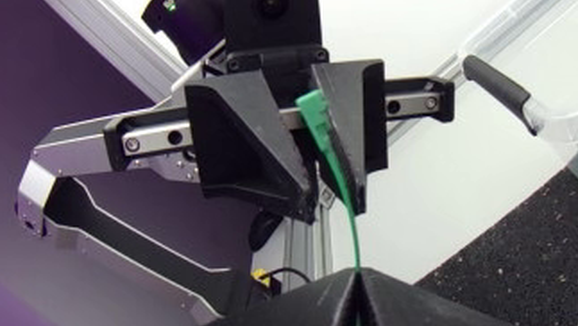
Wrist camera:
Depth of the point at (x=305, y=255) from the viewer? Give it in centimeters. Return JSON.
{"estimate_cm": 64.9}
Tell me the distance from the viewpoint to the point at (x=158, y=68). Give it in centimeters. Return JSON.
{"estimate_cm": 70.4}
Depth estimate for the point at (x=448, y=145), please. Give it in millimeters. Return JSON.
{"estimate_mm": 592}
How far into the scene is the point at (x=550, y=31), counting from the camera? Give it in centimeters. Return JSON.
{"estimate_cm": 32.0}
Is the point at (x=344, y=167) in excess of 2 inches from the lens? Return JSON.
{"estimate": true}
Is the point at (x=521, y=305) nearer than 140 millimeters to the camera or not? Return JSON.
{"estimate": false}
